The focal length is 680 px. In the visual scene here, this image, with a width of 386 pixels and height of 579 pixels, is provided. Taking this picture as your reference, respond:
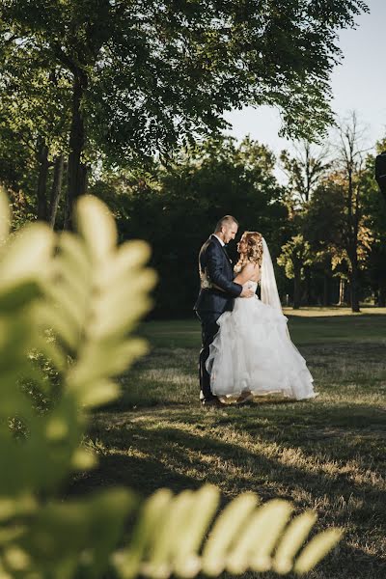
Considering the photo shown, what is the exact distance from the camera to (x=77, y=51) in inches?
562

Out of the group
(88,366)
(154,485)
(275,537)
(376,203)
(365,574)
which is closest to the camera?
(88,366)

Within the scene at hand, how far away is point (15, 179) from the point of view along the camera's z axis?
30109 millimetres

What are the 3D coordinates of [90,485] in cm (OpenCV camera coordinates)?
(-90, 172, 592)

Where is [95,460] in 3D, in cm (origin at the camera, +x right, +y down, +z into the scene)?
(-4, 8, 30)

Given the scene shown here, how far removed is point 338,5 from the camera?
50.2ft

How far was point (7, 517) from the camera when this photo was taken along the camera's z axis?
0.90 feet

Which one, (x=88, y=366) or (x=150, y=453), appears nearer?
(x=88, y=366)

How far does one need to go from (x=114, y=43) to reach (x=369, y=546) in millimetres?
11305

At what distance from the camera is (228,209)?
153ft

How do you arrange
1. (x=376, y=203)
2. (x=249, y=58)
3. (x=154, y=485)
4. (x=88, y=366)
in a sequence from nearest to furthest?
(x=88, y=366), (x=154, y=485), (x=249, y=58), (x=376, y=203)

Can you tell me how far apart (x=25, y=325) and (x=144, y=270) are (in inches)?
2.2

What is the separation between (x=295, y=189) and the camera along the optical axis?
58750 mm

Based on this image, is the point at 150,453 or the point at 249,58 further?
the point at 249,58

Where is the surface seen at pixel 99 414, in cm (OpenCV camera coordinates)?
(-135, 181, 978)

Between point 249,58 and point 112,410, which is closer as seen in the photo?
point 112,410

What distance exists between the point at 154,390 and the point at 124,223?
104ft

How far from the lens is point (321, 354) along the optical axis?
1903 centimetres

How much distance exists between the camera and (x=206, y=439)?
759 cm

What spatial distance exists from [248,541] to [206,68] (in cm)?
1526

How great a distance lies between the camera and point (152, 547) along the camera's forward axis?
0.32 metres

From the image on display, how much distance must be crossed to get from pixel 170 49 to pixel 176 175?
3.17 meters

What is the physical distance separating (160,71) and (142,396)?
644 cm
